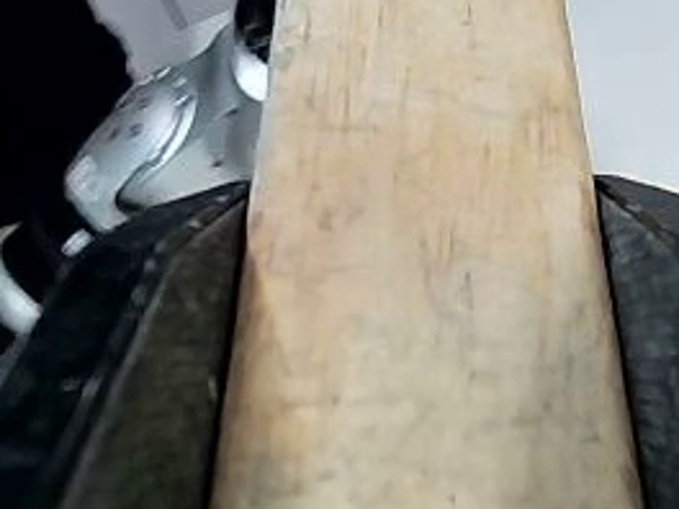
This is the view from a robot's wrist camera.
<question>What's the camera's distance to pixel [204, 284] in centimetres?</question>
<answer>Approximately 7.8cm.</answer>
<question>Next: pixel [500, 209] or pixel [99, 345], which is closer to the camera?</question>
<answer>Pixel [99, 345].</answer>
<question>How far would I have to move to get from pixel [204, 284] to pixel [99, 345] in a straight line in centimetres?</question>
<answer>Approximately 1.5cm.</answer>
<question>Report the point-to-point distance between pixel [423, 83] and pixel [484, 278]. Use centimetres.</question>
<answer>Approximately 2.9cm.</answer>
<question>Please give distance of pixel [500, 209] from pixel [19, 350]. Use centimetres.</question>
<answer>Approximately 5.1cm.</answer>
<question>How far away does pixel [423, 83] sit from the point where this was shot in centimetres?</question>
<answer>Approximately 9.9cm.</answer>
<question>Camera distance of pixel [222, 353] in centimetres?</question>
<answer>Approximately 8.2cm.</answer>
